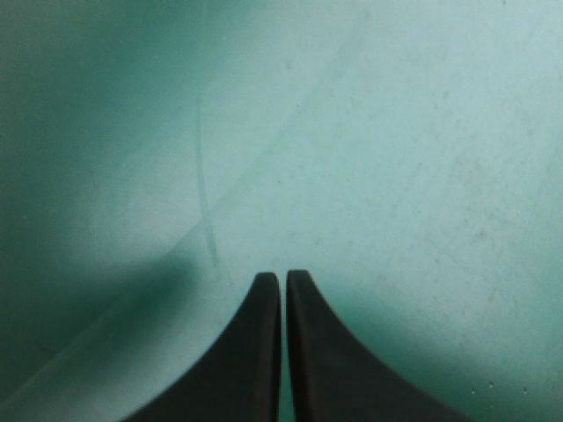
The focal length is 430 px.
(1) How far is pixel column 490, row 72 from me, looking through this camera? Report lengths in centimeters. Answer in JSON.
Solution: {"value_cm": 25.8}
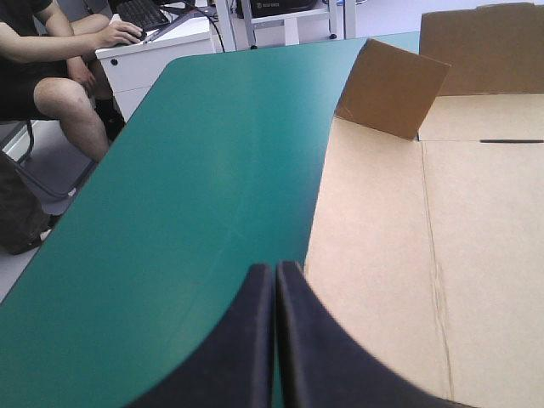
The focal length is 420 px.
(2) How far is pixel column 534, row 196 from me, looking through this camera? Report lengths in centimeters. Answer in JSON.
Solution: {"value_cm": 36.9}
